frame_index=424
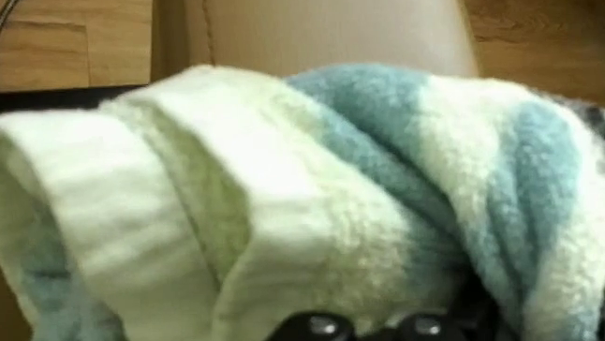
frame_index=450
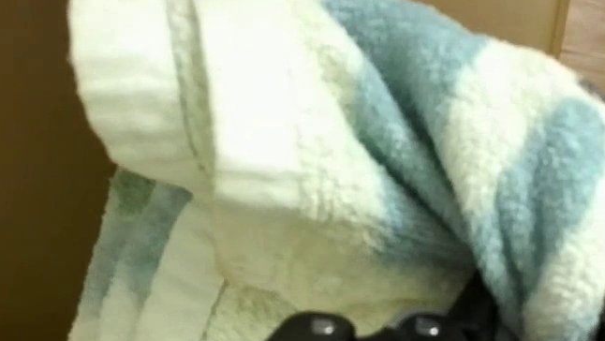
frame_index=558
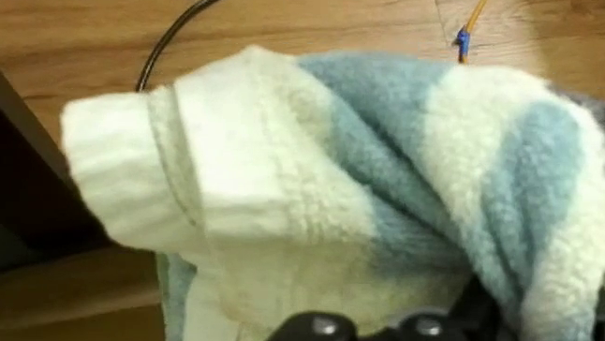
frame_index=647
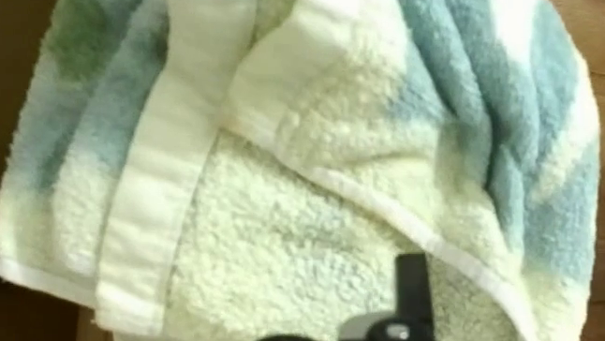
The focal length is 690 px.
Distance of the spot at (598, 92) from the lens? about 95.0 cm
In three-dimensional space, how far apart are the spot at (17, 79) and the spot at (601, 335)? about 87.9 cm
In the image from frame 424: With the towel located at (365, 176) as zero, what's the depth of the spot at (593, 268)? about -2.5 cm
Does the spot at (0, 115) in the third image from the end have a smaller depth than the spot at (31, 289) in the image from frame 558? yes
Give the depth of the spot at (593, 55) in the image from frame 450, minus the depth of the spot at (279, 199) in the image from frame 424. 77.8 cm
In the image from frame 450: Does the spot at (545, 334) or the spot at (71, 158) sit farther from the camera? the spot at (71, 158)
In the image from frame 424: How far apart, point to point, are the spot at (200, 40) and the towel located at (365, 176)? about 9.2 cm
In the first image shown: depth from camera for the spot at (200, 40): about 22.0 cm
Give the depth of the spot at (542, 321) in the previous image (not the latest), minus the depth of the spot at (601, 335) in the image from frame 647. -85.7 cm
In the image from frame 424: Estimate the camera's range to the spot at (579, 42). about 124.8 cm
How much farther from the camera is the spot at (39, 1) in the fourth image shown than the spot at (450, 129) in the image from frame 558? 28.7 cm
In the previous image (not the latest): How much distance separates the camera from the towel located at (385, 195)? about 15.2 cm
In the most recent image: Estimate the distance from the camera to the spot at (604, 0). about 93.9 cm
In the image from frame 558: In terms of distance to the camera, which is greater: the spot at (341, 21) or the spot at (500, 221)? the spot at (341, 21)
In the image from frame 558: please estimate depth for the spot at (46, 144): about 67.6 cm
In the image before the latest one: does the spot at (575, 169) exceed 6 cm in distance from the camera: yes
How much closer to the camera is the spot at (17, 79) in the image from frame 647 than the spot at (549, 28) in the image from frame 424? 80.0 cm
